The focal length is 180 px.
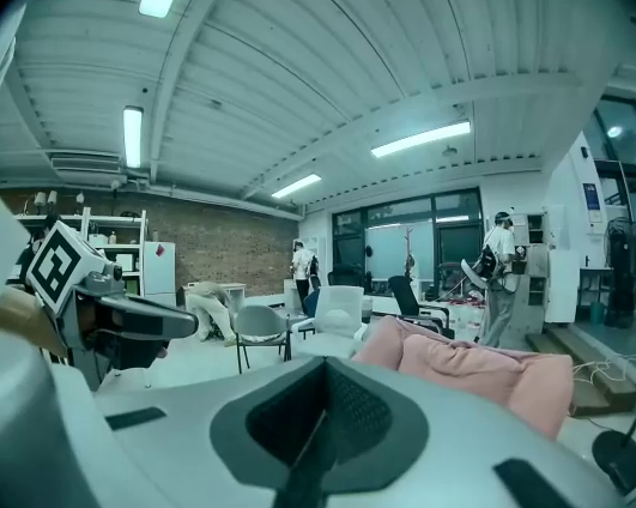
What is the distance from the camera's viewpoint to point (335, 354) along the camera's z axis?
123.5 cm

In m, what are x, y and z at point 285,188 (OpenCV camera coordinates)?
(-0.607, -1.226, 3.301)

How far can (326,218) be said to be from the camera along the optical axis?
16.012 feet

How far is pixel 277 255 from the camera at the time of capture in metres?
5.067

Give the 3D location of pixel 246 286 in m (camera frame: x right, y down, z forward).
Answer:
(-1.799, 0.803, 4.311)

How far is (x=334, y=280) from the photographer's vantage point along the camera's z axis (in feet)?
9.716

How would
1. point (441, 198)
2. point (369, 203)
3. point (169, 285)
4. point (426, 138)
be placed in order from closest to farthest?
point (426, 138) < point (169, 285) < point (441, 198) < point (369, 203)

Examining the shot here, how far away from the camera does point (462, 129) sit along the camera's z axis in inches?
56.21

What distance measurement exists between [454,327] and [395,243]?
2.174 metres

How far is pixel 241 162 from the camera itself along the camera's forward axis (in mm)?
2969

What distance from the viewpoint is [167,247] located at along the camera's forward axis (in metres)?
2.634

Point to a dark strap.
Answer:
(294, 502)

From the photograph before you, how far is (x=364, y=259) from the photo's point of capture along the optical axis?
14.641 feet

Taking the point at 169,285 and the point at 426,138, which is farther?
the point at 169,285

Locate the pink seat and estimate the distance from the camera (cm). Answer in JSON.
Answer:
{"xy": [478, 364], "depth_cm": 32.4}

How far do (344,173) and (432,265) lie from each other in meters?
2.614

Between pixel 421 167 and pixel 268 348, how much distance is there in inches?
158.25

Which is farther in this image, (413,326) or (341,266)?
(341,266)

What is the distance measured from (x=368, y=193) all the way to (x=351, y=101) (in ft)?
8.022
